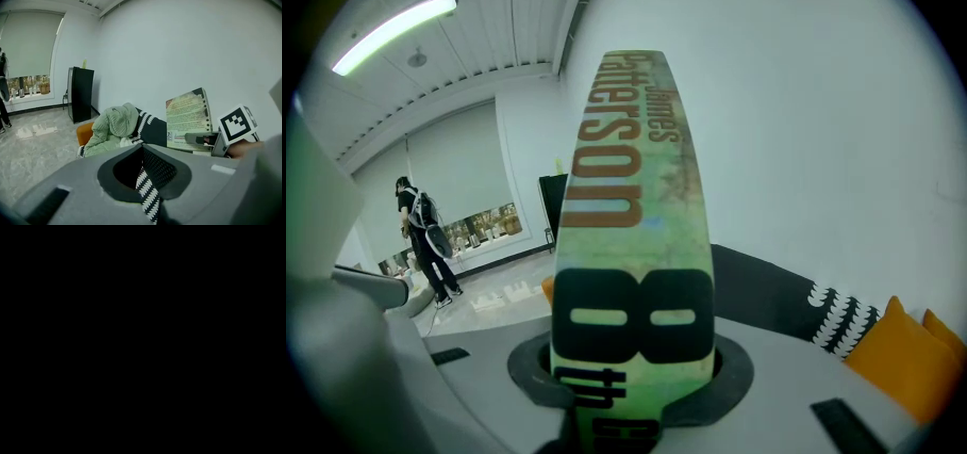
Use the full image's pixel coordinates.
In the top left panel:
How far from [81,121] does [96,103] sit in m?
0.54

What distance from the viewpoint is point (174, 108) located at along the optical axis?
0.991 feet

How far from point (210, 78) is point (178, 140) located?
2.090 feet

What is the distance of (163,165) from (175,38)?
102.7 cm

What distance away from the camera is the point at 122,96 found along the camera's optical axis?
3.661ft

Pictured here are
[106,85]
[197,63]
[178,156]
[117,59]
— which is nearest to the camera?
[178,156]

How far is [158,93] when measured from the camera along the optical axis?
2.590 ft

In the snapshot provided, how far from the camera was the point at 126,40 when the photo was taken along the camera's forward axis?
3.076 feet

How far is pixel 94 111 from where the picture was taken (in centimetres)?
188.9

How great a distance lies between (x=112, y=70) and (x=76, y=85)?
0.68m

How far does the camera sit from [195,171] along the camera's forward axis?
0.05 m

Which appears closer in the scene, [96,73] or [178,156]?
[178,156]

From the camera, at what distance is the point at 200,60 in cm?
50.0

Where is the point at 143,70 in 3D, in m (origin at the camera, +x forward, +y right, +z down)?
(0.852, 0.033, -0.504)

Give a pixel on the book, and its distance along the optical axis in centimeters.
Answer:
(186,121), 25.2 centimeters

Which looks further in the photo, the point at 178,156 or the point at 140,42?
the point at 140,42

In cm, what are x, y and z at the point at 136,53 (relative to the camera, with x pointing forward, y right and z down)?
(87.5, -6.9, -79.8)

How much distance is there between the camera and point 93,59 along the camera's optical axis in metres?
1.66
